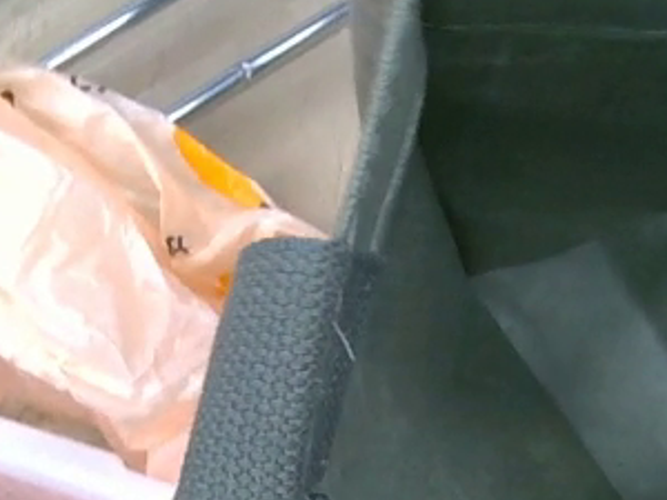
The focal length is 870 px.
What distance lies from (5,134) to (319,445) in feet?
0.63

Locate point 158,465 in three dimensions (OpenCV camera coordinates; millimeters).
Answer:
(-55, 68, 266)

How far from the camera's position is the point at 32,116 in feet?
1.01

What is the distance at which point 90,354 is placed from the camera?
24.3cm

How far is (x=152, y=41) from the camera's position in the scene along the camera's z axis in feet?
1.46

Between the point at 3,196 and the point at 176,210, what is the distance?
0.165 ft

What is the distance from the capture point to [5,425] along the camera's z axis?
0.912 ft

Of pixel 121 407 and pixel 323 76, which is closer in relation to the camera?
pixel 121 407

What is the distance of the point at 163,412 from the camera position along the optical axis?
25.2cm

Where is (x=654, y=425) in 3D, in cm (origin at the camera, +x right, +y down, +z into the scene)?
(11.5, 6.3, 30.3)

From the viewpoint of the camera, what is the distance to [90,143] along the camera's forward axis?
30.9cm

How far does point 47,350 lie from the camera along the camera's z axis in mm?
242

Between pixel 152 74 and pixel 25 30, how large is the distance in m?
0.07

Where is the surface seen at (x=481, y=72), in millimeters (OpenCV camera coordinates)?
(25, -29, 148)

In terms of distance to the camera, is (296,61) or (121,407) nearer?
(121,407)

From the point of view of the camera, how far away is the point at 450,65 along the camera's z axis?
147mm

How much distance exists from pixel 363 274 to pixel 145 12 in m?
0.36

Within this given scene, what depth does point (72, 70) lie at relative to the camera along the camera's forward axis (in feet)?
1.45

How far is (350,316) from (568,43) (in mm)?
58
